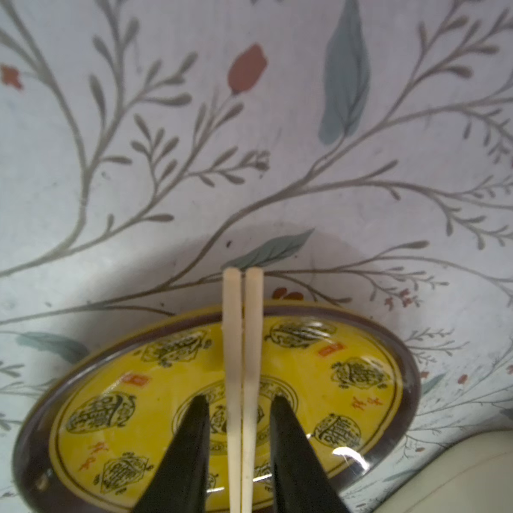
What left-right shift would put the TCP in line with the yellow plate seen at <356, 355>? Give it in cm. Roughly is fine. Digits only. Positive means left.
-4
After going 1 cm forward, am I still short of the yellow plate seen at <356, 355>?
yes
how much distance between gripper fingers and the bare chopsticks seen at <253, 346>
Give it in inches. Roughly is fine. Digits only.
1
